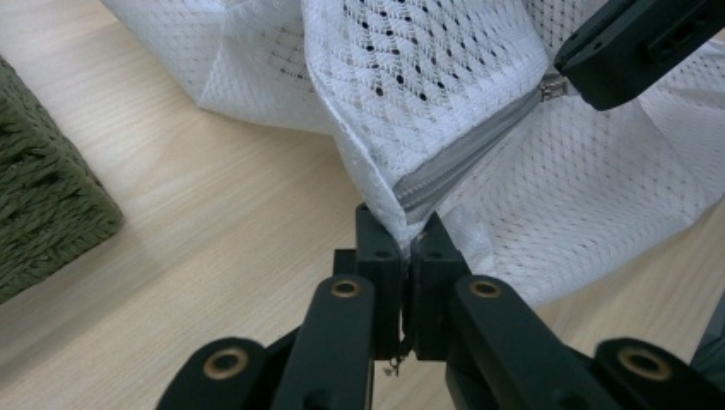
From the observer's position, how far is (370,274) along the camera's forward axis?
0.08 meters

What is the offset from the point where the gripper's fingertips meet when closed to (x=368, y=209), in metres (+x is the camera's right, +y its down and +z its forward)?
(-0.008, -0.005, -0.005)

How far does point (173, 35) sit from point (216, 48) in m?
0.03

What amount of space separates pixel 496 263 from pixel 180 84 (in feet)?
0.70

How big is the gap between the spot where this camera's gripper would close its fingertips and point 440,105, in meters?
0.04

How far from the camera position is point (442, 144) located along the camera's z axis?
0.10 metres

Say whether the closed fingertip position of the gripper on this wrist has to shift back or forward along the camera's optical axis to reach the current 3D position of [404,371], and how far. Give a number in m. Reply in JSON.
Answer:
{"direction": "forward", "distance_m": 0.036}

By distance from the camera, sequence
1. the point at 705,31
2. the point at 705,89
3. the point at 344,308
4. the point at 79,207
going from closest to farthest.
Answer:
1. the point at 344,308
2. the point at 705,31
3. the point at 79,207
4. the point at 705,89

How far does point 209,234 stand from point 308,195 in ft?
0.17

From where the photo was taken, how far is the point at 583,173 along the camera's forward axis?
0.19m

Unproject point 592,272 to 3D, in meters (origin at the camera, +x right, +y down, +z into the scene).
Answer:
(0.108, 0.032, 0.172)

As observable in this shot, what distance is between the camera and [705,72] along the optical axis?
9.52 inches

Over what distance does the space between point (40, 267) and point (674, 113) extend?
35.5 cm

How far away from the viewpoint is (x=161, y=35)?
212 mm

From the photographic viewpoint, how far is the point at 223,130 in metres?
0.22

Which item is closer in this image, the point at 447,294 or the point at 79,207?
the point at 447,294

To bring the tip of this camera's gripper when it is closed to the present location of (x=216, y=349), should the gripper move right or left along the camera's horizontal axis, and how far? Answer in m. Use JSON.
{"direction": "left", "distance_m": 0.034}

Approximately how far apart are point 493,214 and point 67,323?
0.20m

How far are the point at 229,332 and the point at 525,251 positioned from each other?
13.8 centimetres

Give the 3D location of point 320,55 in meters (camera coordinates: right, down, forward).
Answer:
(-0.011, -0.039, 0.097)

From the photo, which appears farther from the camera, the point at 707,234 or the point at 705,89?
the point at 705,89

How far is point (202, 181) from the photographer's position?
7.86 inches

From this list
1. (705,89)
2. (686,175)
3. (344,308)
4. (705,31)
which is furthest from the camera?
(705,89)

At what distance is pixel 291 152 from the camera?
0.21 m

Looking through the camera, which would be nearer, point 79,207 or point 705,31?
point 705,31

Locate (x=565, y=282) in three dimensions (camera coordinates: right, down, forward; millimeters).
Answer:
(93, 36, 167)

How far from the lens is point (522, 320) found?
2.42 inches
